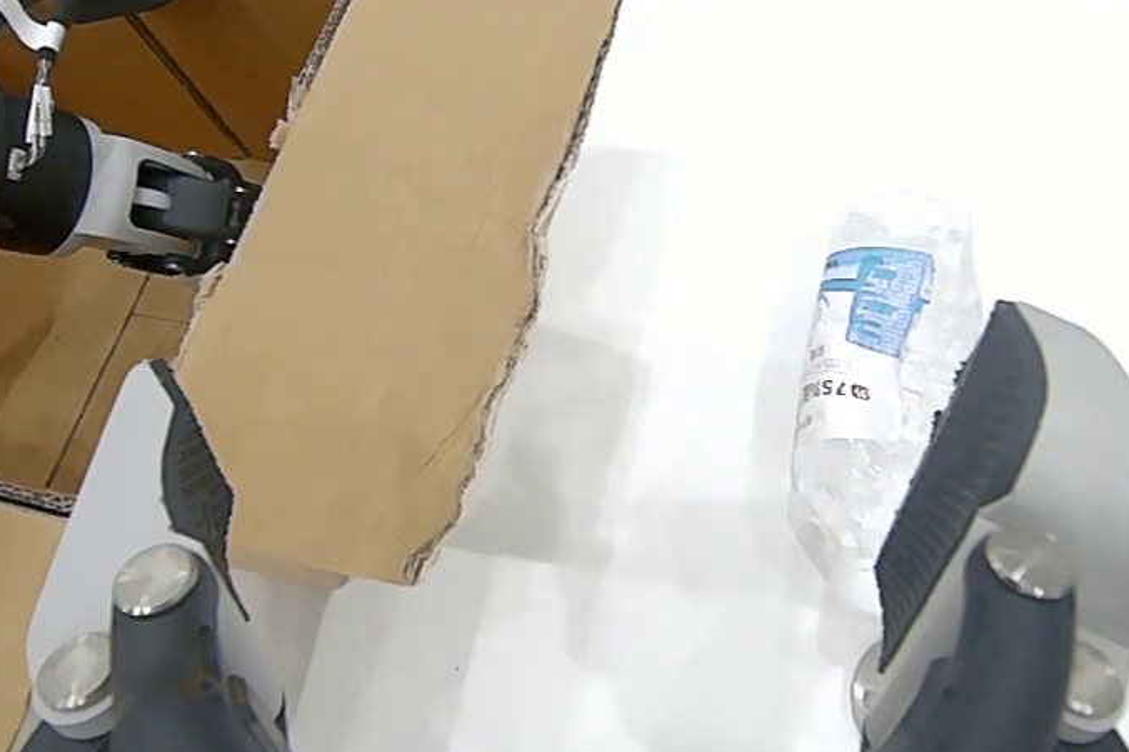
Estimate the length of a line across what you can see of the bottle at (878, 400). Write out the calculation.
True size ≈ 17.7 cm
Edge pixels: (834, 593), (926, 197)
Apparent size = √((926 − 834)² + (593 − 197)²) = 407 px
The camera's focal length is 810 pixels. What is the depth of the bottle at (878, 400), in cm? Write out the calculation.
Distance = focal length × true size / apparent size = 810 × 17.7 / 407 = 35.2 cm
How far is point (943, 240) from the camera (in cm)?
35.3
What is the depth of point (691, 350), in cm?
39.9
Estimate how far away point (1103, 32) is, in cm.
45.4
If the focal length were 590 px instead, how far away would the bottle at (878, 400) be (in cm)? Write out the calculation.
Distance = focal length × true size / apparent size = 590 × 17.7 / 407 = 25.7 cm
